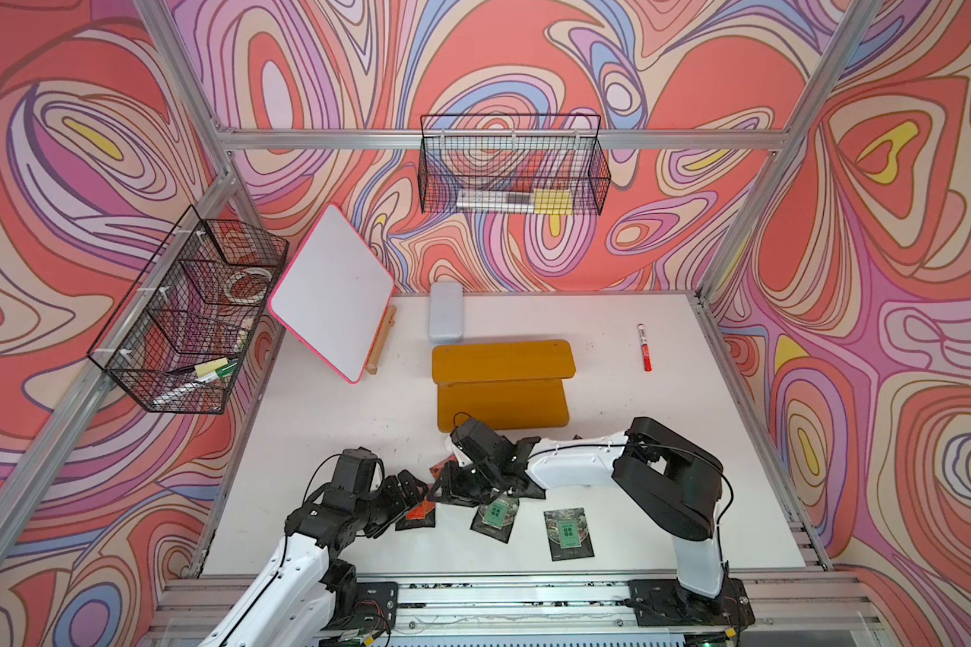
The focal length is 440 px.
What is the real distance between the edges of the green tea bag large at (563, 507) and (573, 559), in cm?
9.0
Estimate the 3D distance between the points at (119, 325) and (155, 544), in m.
0.386
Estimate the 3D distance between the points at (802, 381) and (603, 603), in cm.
59.6
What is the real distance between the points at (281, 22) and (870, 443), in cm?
125.8
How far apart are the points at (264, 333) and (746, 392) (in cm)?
123.2
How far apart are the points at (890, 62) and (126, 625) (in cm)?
152.1
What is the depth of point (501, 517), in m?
0.843
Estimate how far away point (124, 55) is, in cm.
69.6
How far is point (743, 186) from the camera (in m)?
1.021
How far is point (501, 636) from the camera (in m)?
0.730
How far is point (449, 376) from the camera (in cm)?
89.2
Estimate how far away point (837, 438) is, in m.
0.808
